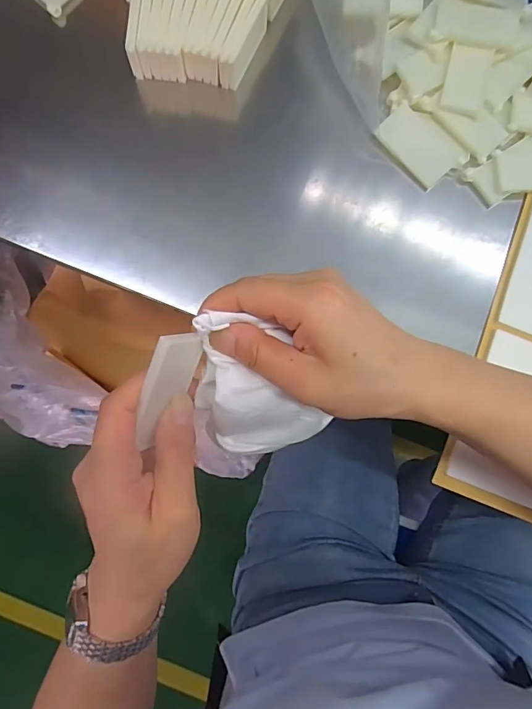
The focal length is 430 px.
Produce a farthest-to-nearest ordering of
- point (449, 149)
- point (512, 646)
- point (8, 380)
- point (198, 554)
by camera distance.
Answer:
point (198, 554) → point (8, 380) → point (512, 646) → point (449, 149)

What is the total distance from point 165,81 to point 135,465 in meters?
0.36

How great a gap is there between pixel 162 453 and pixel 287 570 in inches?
12.65

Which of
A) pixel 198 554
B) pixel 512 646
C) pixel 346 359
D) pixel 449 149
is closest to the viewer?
pixel 346 359

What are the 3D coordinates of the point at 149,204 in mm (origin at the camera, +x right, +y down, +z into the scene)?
(-234, -302, 857)

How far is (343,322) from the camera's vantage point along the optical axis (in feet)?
0.70

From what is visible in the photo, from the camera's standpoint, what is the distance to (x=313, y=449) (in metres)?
0.52

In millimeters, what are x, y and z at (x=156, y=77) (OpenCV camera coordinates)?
(-102, -258, 392)

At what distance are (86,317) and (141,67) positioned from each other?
573 millimetres

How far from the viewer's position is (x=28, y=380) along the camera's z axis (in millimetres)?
551

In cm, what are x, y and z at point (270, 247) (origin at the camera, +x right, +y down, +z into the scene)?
(1.1, -28.7, 114.9)

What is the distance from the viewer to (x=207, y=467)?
2.652 ft

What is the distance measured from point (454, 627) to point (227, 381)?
361 mm

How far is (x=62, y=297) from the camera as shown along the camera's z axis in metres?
0.84

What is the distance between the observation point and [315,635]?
407 mm

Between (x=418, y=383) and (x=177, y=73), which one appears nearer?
(x=418, y=383)

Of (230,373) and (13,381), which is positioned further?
(13,381)

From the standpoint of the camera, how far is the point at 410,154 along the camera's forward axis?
38.9cm

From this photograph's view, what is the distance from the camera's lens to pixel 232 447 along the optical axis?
307mm

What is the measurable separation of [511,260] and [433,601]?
355 mm

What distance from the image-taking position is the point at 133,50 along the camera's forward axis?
0.37 metres

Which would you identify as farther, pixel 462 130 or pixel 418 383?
pixel 462 130

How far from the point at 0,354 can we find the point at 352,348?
503 mm
